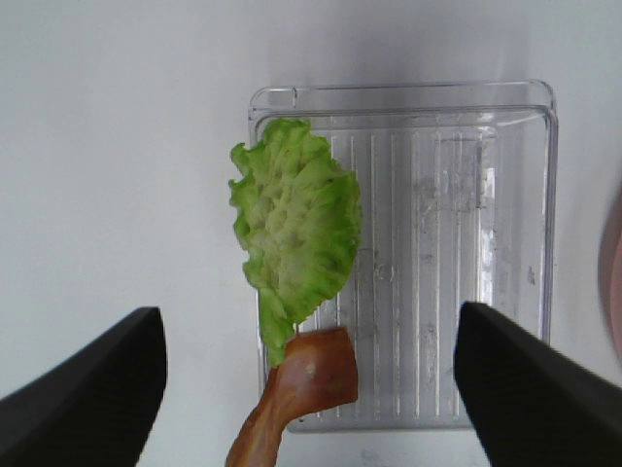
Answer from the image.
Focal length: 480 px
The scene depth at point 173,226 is 26 cm.
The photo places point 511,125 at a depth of 26 cm.
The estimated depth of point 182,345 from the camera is 27 cm.
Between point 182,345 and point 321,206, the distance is 11 cm.
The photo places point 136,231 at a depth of 26 cm.
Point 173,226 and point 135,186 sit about 3 cm from each other.
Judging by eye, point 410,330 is 27 cm from the camera.
